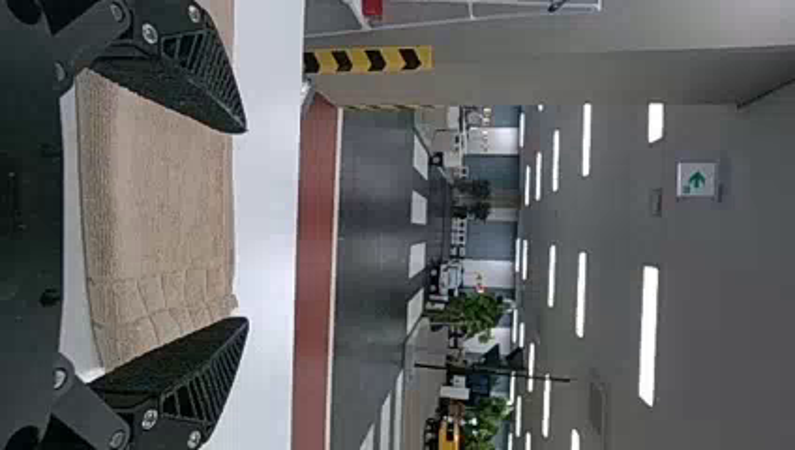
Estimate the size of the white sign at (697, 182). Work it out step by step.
Physical span ≈ 22.7 cm
Edge pixels: (697, 162), (697, 195)
Span in the image = 195 - 162 = 33 px
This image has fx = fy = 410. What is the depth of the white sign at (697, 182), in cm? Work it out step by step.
Depth = focal length × physical span / span in the image = 410 × 22.7 / 33 = 282.0 cm
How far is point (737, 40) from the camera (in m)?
1.853
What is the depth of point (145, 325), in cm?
29.7
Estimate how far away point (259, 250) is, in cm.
49.9
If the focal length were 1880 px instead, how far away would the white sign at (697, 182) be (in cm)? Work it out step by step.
Depth = focal length × physical span / span in the image = 1880 × 22.7 / 33 = 1293.2 cm
